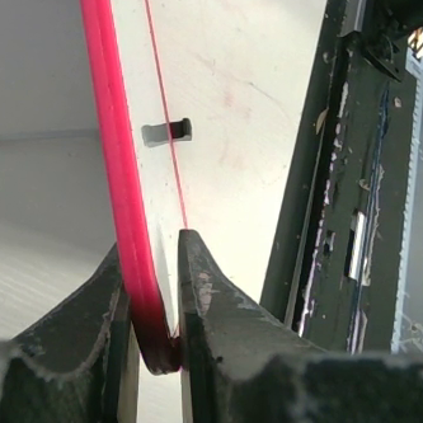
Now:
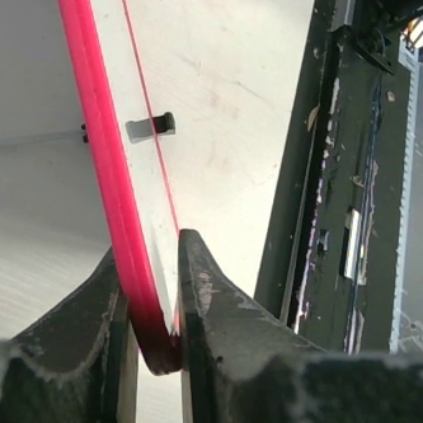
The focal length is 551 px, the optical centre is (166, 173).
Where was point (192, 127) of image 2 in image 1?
[206, 125]
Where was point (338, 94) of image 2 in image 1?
[347, 98]
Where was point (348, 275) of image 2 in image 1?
[353, 275]
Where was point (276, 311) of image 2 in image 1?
[280, 311]
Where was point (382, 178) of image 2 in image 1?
[388, 182]
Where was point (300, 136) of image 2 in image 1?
[309, 138]
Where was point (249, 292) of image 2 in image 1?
[252, 292]
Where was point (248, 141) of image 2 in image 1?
[259, 141]
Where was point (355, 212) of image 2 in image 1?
[360, 215]
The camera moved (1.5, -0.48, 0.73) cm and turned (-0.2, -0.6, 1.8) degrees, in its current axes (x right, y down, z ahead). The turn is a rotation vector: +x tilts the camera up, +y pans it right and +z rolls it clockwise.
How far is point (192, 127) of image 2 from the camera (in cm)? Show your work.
In image 1: (206, 125)
Lens distortion: small
Corrected for the turn = (206, 125) rotated by (0.2, 0.6, -1.8) degrees = (210, 122)
Parallax in x = 210 - 192 = 18 px
Pixels from centre = 210 - 166 = 44 px
Depth = (focal length * move right - pixels from centre * move ahead) / parallax = (551 * 1.5 - 44 * 0.73) / 18 = (826.5 - 32.12) / 18 = 794.38 / 18 = 44.1 cm
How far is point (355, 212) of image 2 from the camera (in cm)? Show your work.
In image 1: (360, 215)
Lens distortion: small
Corrected for the turn = (360, 215) rotated by (0.2, 0.6, -1.8) degrees = (368, 207)
Parallax in x = 368 - 355 = 13 px
Pixels from centre = 368 - 166 = 202 px
Depth = (focal length * move right - pixels from centre * move ahead) / parallax = (551 * 1.5 - 202 * 0.73) / 13 = (826.5 - 147.46) / 13 = 679.04 / 13 = 52.2 cm
